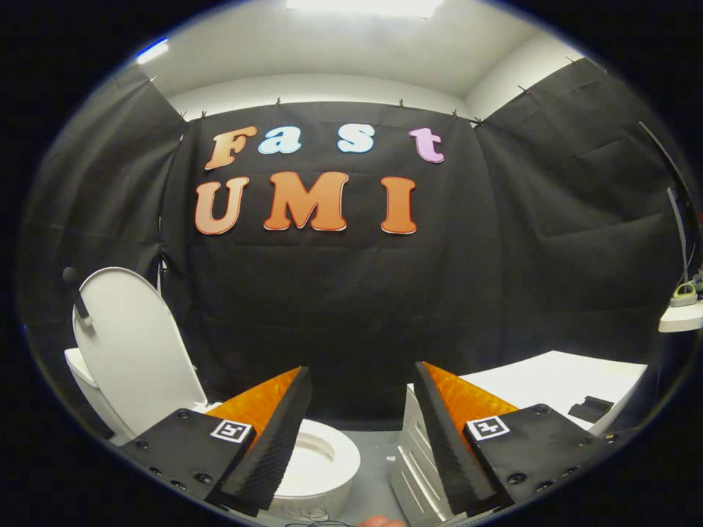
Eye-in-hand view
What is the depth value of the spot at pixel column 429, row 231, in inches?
around 42.8 in

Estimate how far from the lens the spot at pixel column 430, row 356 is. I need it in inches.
around 40.8 in

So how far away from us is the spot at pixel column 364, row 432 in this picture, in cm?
around 93.0 cm

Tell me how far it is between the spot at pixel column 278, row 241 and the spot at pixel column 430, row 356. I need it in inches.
around 38.6 in

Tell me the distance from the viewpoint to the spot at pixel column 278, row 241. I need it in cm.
around 108.9 cm

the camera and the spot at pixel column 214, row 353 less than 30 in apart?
no

